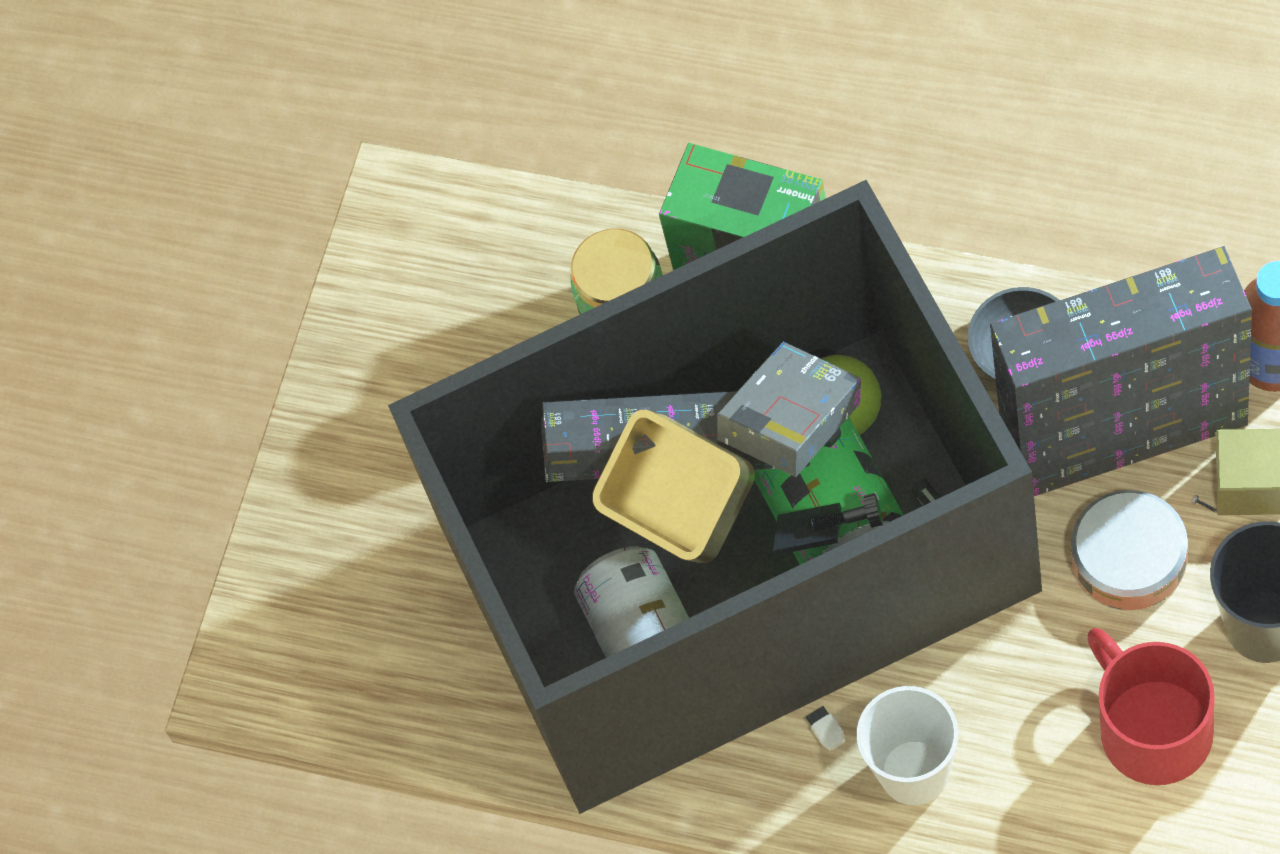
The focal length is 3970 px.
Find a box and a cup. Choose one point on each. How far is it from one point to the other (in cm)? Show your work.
Box: at (789, 409), depth ≈ 281.1 cm
Cup: at (909, 743), depth ≈ 290.4 cm
Difference across the image ≈ 26.0 cm
Depth difference = 290.4 − 281.1 = 9.3 cm
Distance = √(difference across the image² + depth difference²) = √(26.0² + 9.3²) = 27.6 cm
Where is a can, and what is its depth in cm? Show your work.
Position in the image: (1129, 550)
Opposite edges: (1129, 490), (1129, 609)
Size in pixels = 609 − 490 = 119 px
Real size ≈ 8.9 cm
Depth = focal length × real size ÷ size in pixels = 3970 × 8.9 ÷ 119 = 296.9 cm
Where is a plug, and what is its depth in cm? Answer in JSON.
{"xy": [826, 728], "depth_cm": 291.1}
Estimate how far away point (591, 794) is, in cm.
289.5
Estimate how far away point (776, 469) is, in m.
2.899
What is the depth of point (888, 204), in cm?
391.3
